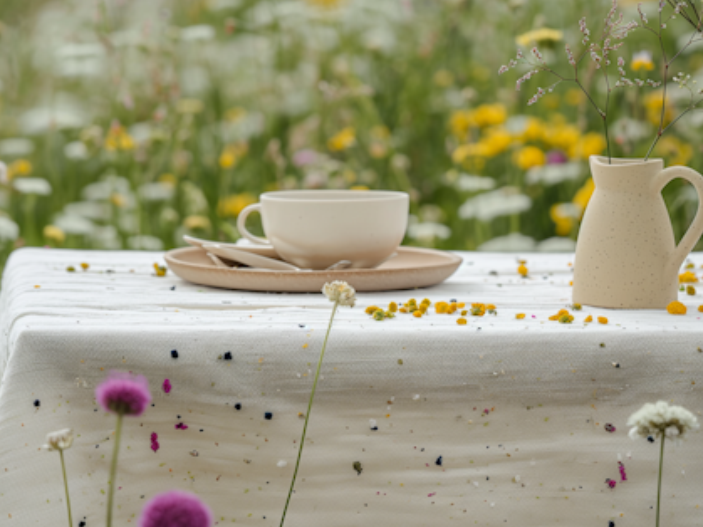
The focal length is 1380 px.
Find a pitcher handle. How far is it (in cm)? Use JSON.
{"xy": [700, 208], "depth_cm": 89.9}
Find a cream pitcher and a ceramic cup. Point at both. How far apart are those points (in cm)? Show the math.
Cream pitcher: pixel (633, 235), depth: about 90.0 cm
Ceramic cup: pixel (331, 225), depth: about 97.1 cm
Gap across the image: about 19.8 cm
Depth gap = 97.1 - 90.0 = 7.1 cm
Straight-line distance = sqrt(gap across the image^2 + depth gap^2) = sqrt(19.8^2 + 7.1^2) = 21.0 cm
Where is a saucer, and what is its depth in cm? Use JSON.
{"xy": [314, 281], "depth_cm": 95.5}
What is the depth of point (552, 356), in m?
0.809
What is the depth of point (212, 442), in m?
0.802
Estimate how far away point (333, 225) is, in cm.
97.1
